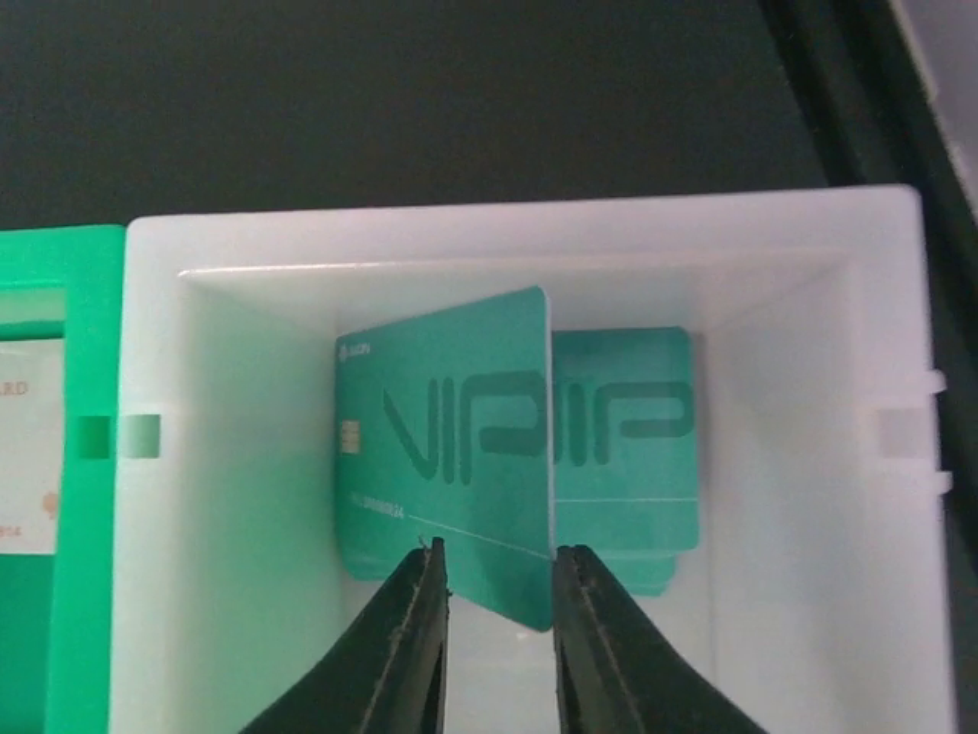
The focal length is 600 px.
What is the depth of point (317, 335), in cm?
14.4
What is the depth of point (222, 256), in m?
0.093
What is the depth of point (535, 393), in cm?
9.9
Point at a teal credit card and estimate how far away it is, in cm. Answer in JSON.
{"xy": [443, 393], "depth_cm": 12.0}
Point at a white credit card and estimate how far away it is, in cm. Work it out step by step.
Pixel: (32, 366)
Opposite edges: (32, 341), (32, 554)
Apparent size = 554 − 341 = 213 px
Actual size ≈ 5.4 cm
Depth = focal length × actual size / apparent size = 600 × 5.4 / 213 = 15.2 cm
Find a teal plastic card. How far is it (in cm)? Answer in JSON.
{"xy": [627, 477], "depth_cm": 14.5}
